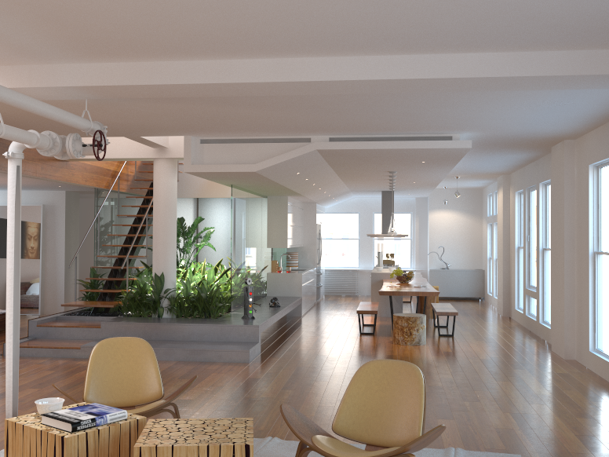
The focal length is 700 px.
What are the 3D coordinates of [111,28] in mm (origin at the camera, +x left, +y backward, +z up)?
(1226, -4403, 1265)

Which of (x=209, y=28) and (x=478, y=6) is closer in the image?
(x=478, y=6)

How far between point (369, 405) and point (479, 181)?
454 inches

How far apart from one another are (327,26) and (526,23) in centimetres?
121

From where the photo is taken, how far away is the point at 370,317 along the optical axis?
13.0 m

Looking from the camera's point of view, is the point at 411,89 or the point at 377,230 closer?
the point at 411,89

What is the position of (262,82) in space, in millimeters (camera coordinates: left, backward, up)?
(309, -5129, 1079)

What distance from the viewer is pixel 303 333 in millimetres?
10793

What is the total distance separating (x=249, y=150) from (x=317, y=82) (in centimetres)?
344

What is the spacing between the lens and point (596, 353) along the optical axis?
25.5 feet

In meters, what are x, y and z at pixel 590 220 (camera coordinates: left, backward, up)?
(-3.28, -7.98, 0.09)

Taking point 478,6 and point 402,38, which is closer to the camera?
point 478,6

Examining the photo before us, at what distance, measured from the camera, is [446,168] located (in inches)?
408

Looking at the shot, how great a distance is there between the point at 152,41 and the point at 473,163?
770 centimetres

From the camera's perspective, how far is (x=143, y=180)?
12.5 meters

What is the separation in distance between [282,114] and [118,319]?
4035mm

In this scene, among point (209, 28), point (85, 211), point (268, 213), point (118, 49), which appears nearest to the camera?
point (209, 28)

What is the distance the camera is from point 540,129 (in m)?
7.77

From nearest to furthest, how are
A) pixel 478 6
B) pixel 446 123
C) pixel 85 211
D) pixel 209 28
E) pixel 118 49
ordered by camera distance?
1. pixel 478 6
2. pixel 209 28
3. pixel 118 49
4. pixel 446 123
5. pixel 85 211

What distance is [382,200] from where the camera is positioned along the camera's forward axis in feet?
50.4

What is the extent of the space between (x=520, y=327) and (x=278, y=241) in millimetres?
4602

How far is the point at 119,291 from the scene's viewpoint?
33.5ft

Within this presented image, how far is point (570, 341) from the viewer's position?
8.57 metres
